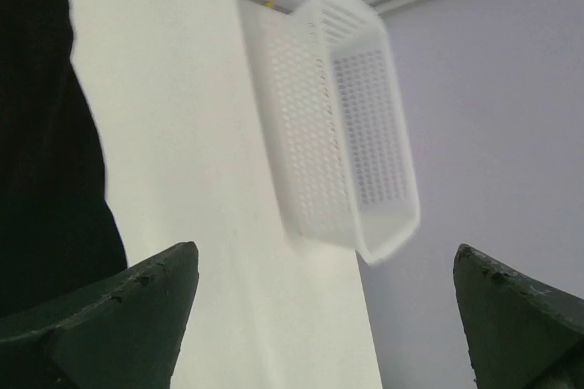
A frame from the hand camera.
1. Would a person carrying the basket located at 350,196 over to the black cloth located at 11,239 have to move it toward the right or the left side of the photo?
left
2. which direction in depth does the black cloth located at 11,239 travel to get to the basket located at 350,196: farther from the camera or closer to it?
farther
